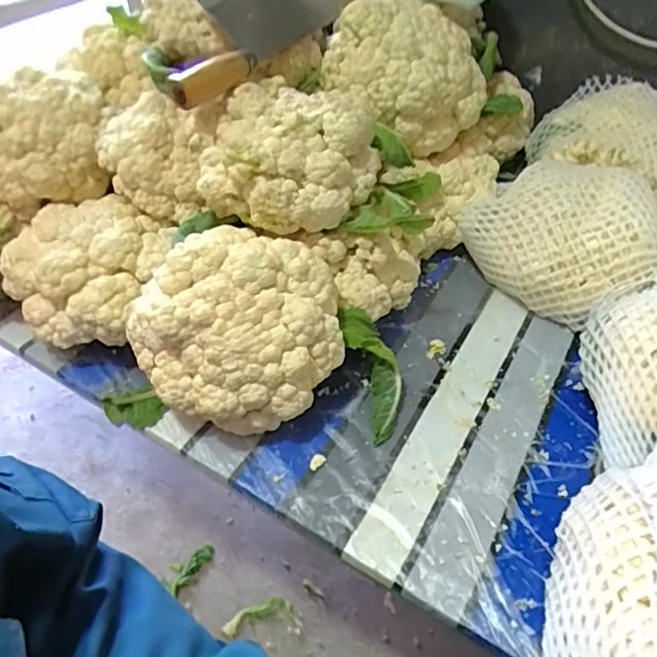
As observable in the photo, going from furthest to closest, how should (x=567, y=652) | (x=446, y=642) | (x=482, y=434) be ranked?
1. (x=446, y=642)
2. (x=482, y=434)
3. (x=567, y=652)

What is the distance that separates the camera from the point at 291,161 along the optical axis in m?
0.508

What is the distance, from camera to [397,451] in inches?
20.99

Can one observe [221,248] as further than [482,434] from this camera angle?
No

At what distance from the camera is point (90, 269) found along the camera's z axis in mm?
527

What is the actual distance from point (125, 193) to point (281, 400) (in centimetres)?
27.1

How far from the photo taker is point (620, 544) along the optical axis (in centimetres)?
38.3

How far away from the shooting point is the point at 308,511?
48.9cm

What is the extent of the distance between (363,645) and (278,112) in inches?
27.77

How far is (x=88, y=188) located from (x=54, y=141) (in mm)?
61

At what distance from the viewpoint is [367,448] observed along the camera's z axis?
53.1cm

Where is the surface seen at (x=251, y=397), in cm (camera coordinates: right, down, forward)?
(-6.6, 6.0, 47.9)

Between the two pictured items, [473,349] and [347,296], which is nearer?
[347,296]

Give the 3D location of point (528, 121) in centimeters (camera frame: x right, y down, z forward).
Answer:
(28.8, -29.8, 81.4)

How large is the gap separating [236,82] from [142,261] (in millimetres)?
191

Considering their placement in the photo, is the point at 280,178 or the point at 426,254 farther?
the point at 426,254

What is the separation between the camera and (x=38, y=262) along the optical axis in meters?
0.515

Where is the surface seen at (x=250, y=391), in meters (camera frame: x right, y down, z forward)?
(-0.066, 0.054, 0.477)

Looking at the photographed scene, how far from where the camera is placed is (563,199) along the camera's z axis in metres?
0.614

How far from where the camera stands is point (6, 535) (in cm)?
25.7

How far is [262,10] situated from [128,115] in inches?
6.85

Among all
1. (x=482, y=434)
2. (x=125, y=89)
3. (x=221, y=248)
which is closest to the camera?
(x=221, y=248)

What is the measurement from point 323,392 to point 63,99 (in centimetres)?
38.2
